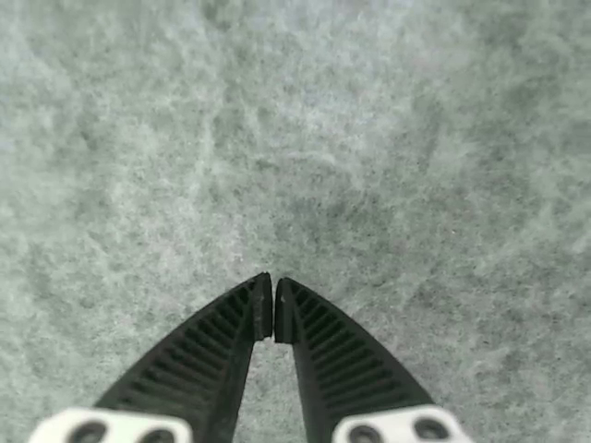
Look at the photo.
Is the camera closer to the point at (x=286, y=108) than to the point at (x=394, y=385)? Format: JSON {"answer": false}
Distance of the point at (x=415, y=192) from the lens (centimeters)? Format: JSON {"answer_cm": 13.1}
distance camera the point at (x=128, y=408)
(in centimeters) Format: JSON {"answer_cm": 7.9}
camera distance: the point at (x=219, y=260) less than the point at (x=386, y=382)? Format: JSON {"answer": false}
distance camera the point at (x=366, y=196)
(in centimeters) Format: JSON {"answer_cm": 13.1}
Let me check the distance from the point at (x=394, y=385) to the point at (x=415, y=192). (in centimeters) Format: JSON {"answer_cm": 6.4}
